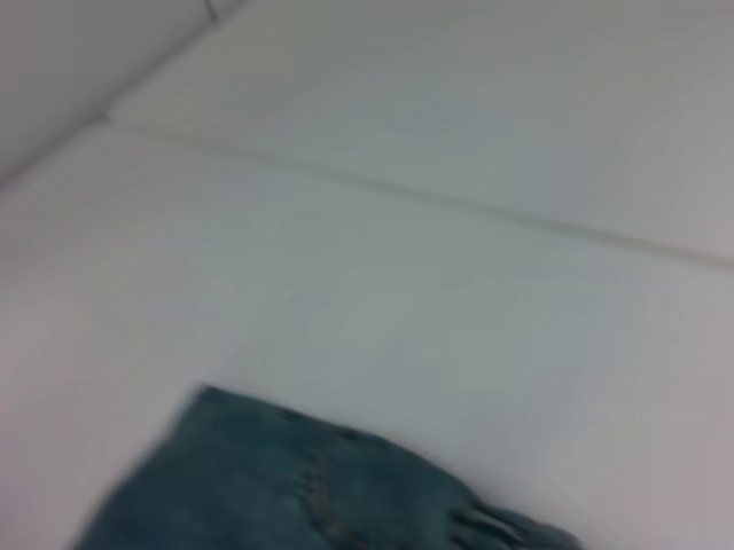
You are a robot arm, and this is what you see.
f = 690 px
the shorts at pixel (286, 480) depth ... 32 centimeters
point (18, 279) to point (449, 455) depth separation ... 27 centimeters
distance from camera to point (139, 164) ... 69 centimeters
